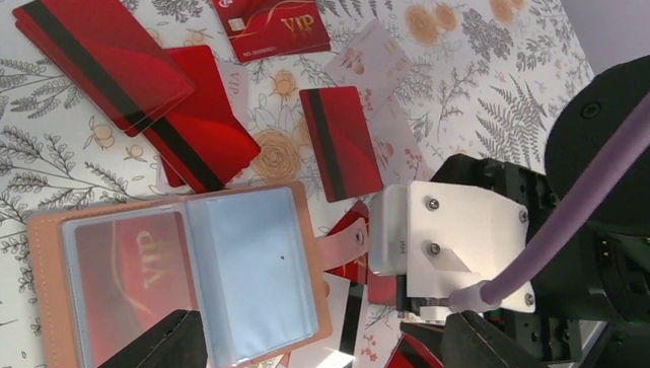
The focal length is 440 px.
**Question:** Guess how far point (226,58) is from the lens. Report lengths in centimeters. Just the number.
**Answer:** 29.4

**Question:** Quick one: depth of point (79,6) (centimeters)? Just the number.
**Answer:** 24.7

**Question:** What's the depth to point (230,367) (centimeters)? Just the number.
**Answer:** 24.4

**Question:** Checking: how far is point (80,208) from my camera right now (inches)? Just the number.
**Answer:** 9.0

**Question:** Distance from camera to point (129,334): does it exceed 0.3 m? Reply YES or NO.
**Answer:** NO.

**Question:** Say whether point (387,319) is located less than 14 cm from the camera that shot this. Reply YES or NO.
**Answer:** NO.

